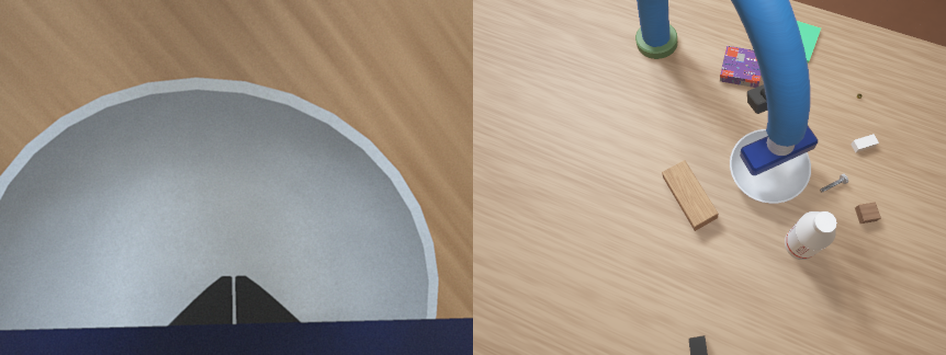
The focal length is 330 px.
(1) The spot at pixel x=54, y=23 — depth? (Unit: centimeters)
Solution: 11.2 cm
(2) Seen from the camera, which is farther off, the spot at pixel x=336, y=281 or the spot at pixel x=418, y=320?
Solution: the spot at pixel x=336, y=281
(3) which one closer to camera, the spot at pixel x=457, y=299 or the spot at pixel x=410, y=3?
Solution: the spot at pixel x=410, y=3
(4) Quick check: how far is the spot at pixel x=418, y=320 from the spot at pixel x=457, y=299? (Unit: centimeters)
Solution: 10.5 cm
(5) Checking: how far is the spot at pixel x=455, y=92 from the bowl @ x=207, y=212? (Unit: centimeters)
Solution: 10.0 cm
(6) Find the distance between the bowl @ x=207, y=212 and the camera. (Unit: centimeters)
Solution: 12.6 cm
(7) Estimate the camera's range to the spot at pixel x=455, y=92. (Unit: centimeters)
Solution: 12.0 cm
(8) Taking depth into account, what's the distance between the spot at pixel x=54, y=23 and the spot at pixel x=336, y=281? (Unit: centimeters)
Solution: 13.7 cm
